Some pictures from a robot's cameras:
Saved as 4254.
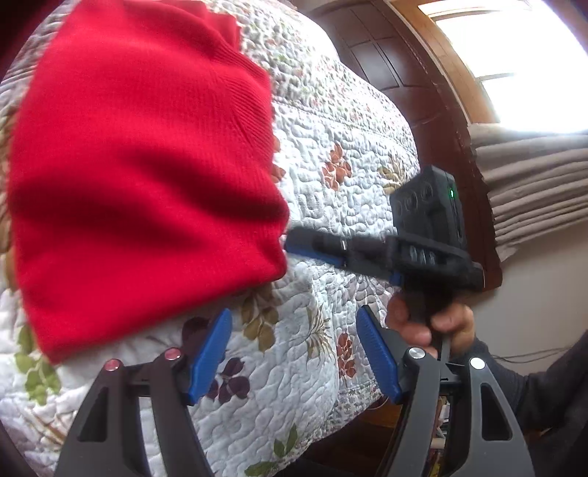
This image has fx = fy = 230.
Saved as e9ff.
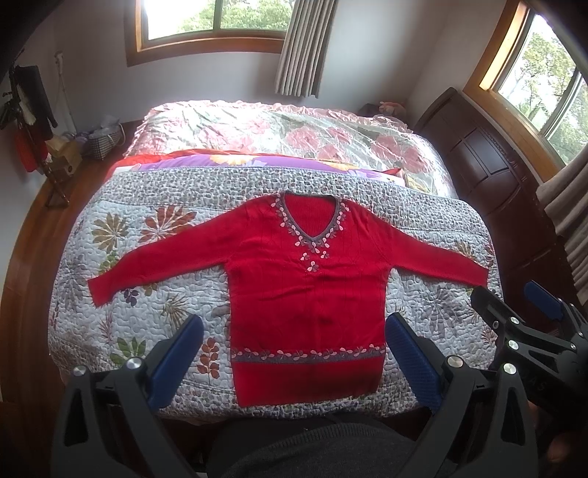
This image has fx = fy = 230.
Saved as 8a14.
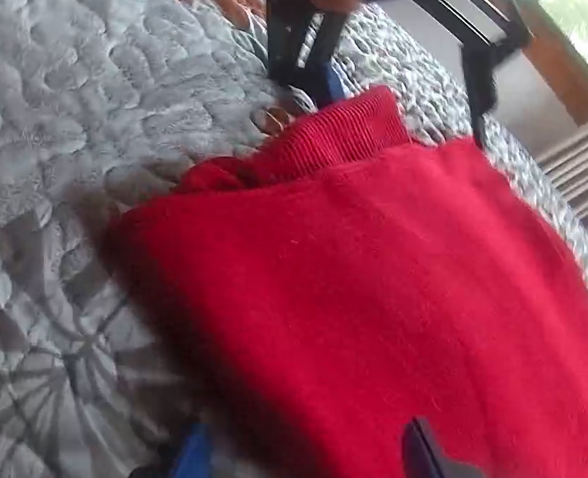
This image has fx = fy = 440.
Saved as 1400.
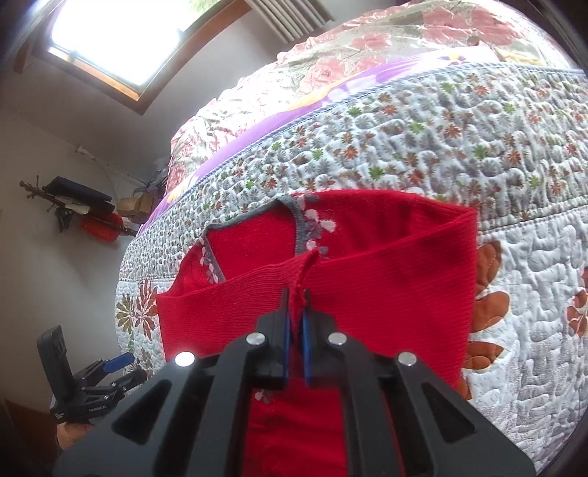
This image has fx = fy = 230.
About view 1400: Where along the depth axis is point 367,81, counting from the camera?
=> approx. 193 mm
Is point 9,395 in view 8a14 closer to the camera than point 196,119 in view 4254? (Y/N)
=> Y
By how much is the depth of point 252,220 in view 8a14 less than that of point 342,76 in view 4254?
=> 199 mm
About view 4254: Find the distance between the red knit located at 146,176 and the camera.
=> approx. 111 mm
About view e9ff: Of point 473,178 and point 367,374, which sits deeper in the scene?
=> point 473,178
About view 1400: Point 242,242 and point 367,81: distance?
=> approx. 245 mm
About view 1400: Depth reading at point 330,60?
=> approx. 650 mm
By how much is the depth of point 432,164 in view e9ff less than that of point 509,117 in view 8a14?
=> 598 mm
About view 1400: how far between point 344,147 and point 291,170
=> approx. 66 mm
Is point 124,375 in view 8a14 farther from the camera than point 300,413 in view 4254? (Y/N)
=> N
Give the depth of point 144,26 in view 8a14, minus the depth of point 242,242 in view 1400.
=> -73 mm
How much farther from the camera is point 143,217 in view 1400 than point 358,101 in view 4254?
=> 1844 mm
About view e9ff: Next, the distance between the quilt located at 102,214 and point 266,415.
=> approx. 760 mm
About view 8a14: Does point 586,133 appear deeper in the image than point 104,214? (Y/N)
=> Y
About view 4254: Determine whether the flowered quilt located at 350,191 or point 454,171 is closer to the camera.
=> the flowered quilt located at 350,191
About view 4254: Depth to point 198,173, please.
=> approx. 136 mm
